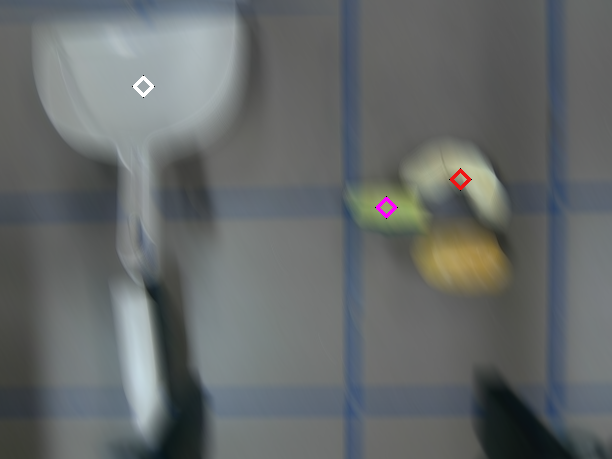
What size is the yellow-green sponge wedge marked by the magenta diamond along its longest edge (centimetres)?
8.2 cm
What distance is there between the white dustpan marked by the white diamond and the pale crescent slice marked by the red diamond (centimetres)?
38.2 cm
